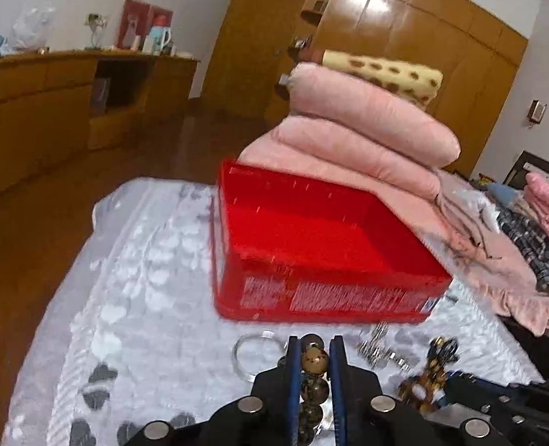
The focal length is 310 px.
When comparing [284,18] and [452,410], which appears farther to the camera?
[284,18]

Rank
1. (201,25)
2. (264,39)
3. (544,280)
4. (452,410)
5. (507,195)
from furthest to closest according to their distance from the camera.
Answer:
(264,39) → (201,25) → (507,195) → (544,280) → (452,410)

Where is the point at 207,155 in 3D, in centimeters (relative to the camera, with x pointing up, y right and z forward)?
(48.4, -48.3, 213.9)

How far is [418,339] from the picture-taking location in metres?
0.290

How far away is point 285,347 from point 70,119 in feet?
5.619

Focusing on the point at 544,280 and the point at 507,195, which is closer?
the point at 544,280

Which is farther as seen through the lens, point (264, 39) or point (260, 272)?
point (264, 39)

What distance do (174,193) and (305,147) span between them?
67.8cm

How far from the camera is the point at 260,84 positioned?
3603mm

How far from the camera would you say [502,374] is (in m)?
0.260

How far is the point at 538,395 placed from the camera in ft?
0.418

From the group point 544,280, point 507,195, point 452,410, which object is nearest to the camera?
point 452,410

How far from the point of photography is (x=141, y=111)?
2.016 m

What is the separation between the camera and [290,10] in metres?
3.140

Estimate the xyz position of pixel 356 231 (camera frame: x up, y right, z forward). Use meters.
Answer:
(-0.013, 0.133, 0.488)

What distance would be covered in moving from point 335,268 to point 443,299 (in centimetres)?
24.1

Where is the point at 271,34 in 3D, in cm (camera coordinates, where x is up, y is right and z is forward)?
(235.4, -10.8, 332.3)

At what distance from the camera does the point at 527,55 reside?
90.95 inches

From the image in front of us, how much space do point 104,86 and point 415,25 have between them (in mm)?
3022

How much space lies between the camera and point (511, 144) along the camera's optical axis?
8.002ft

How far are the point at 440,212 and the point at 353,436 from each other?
1087mm

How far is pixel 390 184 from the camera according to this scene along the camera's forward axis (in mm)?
1041

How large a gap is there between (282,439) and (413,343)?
27.7cm
